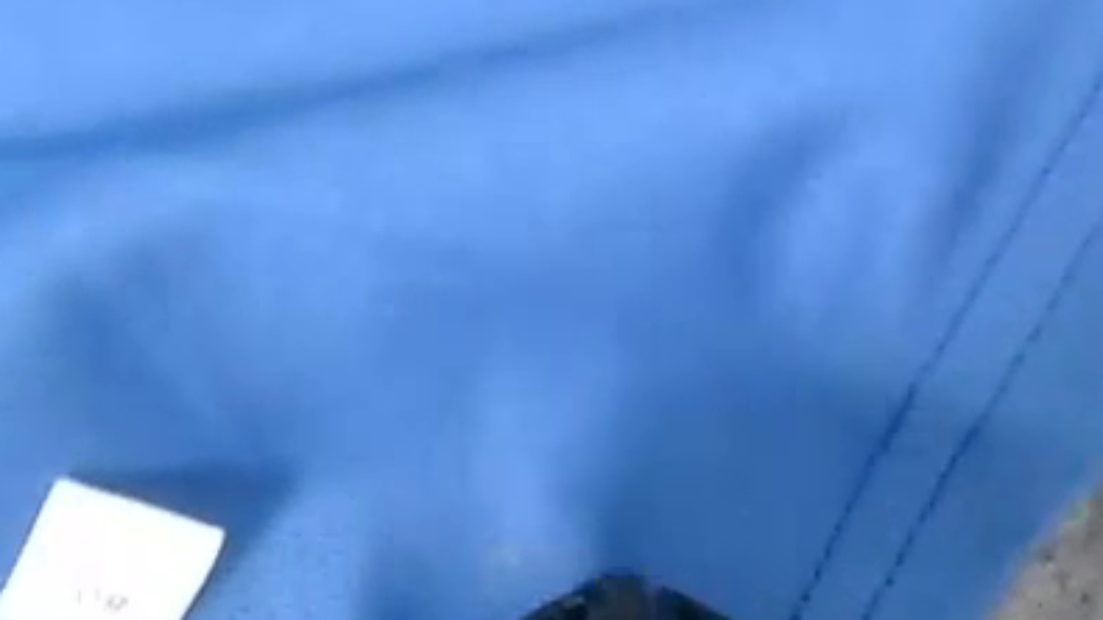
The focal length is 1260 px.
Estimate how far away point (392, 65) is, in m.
0.113
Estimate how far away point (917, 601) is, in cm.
12.4
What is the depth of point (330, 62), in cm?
11.3
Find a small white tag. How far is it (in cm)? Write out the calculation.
Location: (101, 571)
Opposite edges: (21, 553), (187, 608)
Apparent size = √((187 - 21)² + (608 - 553)²) = 175 px
Physical size ≈ 1.6 cm
Depth = focal length × physical size / apparent size = 1260 × 1.6 / 175 = 11.5 cm
